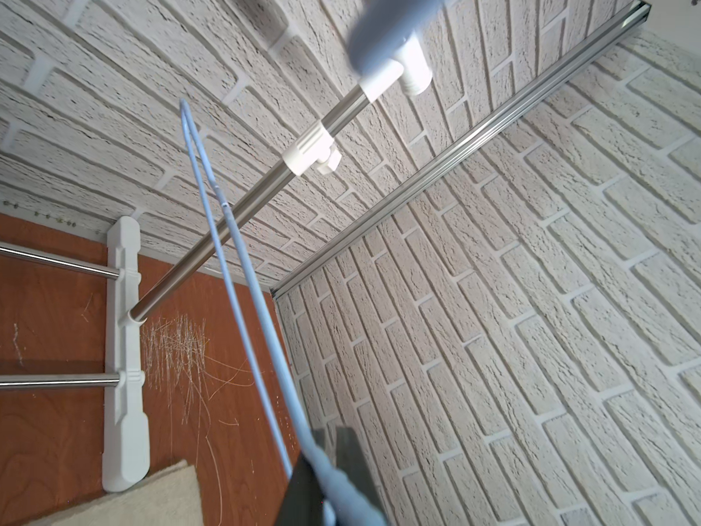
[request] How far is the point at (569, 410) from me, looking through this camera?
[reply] 491 millimetres
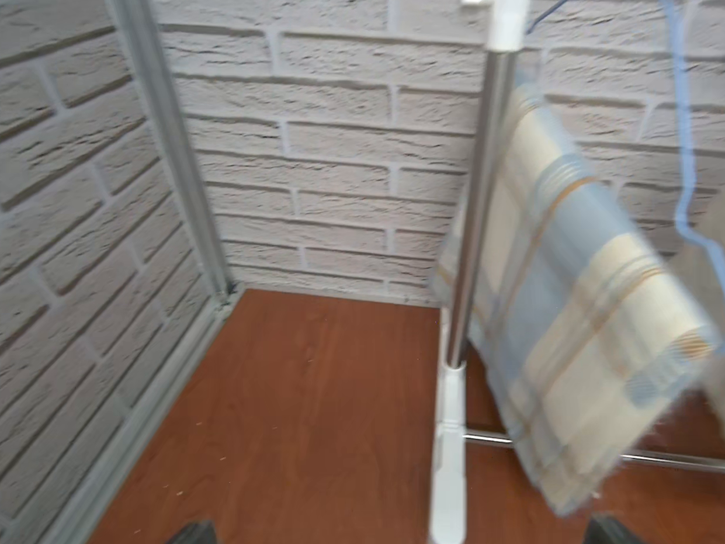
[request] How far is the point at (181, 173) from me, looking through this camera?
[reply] 606 millimetres
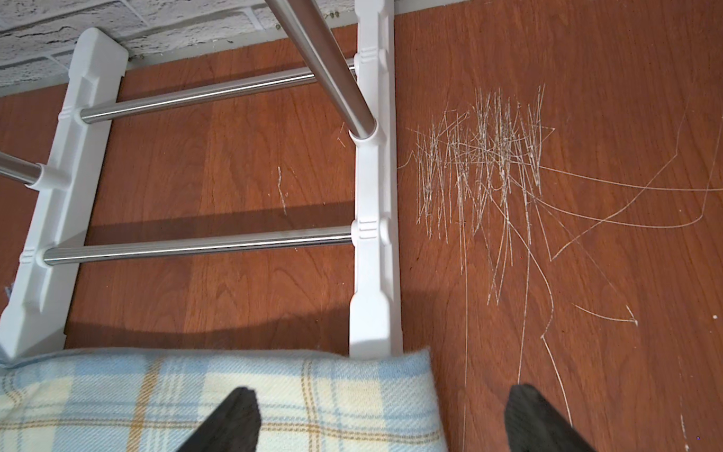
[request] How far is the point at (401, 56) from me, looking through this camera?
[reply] 372 millimetres
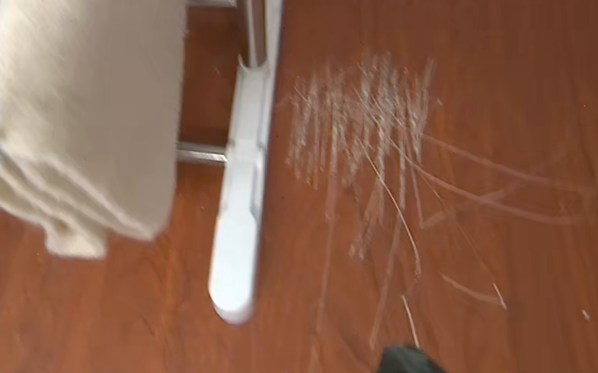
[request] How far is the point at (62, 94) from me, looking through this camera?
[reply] 192 millimetres
